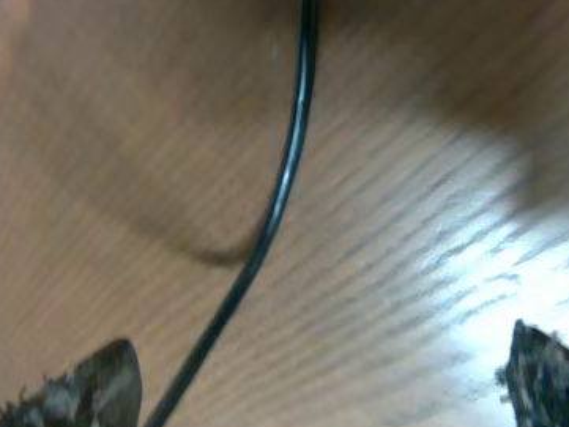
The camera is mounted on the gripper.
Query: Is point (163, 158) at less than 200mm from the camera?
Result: Yes.
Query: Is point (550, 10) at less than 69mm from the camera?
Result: No.
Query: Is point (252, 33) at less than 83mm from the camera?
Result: No.
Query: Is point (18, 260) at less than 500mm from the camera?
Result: Yes.
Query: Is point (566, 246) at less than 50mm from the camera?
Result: No.
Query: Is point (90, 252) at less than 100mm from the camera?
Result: No.
